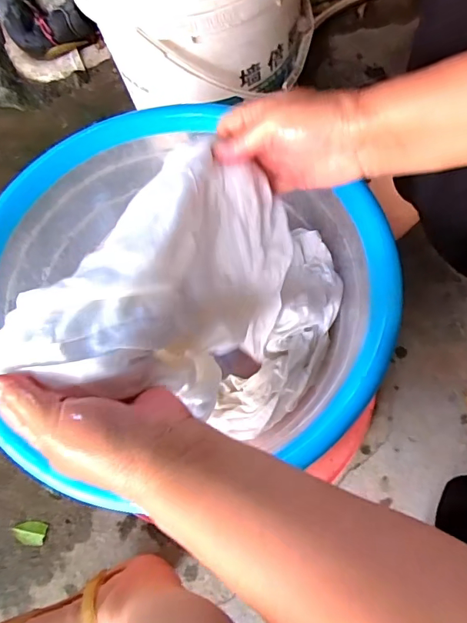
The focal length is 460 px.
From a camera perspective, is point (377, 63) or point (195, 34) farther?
point (377, 63)

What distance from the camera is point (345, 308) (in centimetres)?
45.9

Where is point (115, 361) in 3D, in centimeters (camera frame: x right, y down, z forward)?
(-7.0, 2.9, 27.3)

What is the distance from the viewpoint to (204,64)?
0.56m

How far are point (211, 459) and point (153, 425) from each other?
1.44 inches

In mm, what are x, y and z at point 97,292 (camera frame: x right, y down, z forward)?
(-85, -12, 287)

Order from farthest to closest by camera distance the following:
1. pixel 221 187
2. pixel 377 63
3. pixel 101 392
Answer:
pixel 377 63
pixel 221 187
pixel 101 392

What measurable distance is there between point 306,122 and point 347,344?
0.681 feet

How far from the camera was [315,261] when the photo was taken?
467 mm

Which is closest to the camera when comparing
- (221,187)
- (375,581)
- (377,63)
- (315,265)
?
(375,581)

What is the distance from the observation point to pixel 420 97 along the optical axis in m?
0.29

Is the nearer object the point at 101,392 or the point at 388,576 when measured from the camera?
the point at 388,576

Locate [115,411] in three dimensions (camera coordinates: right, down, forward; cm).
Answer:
(-6.5, 5.5, 25.4)

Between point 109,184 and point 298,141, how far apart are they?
278 millimetres

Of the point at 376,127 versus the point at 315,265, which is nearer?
the point at 376,127

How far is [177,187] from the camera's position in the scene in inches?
12.58

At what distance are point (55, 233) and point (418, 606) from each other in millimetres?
458

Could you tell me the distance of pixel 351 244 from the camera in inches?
17.60

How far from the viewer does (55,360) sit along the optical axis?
0.873ft

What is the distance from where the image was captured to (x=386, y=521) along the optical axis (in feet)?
0.73

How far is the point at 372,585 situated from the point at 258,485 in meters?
0.06

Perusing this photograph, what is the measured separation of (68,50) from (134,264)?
84.5cm

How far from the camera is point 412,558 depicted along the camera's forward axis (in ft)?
0.68
